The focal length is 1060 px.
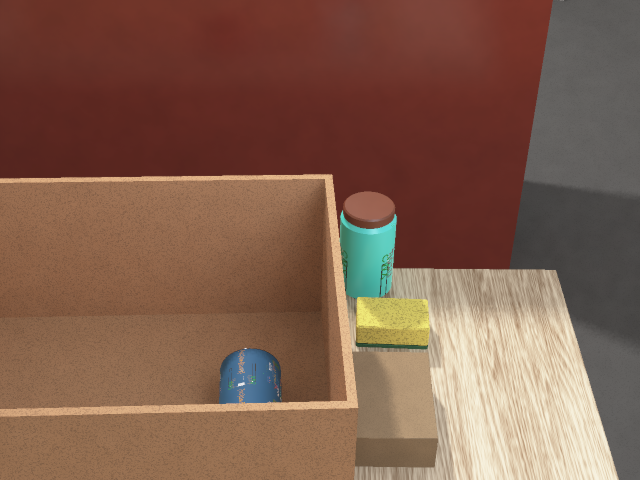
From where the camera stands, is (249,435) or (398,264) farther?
(398,264)

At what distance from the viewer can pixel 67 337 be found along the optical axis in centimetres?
139.6

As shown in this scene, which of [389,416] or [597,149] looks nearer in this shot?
[389,416]

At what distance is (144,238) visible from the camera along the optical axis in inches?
53.43

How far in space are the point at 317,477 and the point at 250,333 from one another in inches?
14.77

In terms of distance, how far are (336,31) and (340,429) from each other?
79.8 cm

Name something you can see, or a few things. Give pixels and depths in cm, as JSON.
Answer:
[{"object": "sponge", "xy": [392, 323], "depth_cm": 138.0}]

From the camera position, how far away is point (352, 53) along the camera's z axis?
1.66 meters

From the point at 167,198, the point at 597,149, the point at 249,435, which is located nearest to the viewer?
the point at 249,435

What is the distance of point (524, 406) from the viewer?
1.32 m

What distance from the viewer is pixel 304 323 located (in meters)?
1.43

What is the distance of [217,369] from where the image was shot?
4.440 feet

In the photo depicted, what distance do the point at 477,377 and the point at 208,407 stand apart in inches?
18.40

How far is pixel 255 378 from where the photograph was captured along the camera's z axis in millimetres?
1238

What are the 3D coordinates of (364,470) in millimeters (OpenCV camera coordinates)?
(51, 267, 1229)

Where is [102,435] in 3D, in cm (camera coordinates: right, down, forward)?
(-20.7, 18.6, 101.0)

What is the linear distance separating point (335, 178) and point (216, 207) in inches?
19.71

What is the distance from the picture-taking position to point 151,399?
130.9 centimetres
